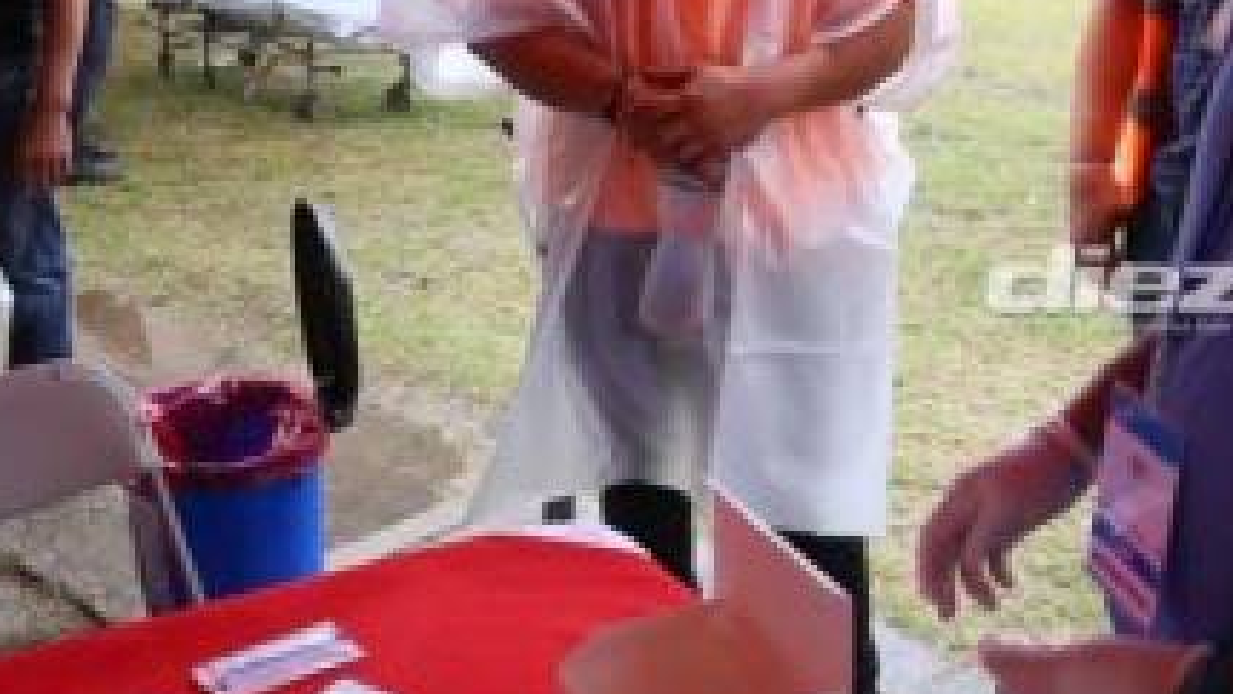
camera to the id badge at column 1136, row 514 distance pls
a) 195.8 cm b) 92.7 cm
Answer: b
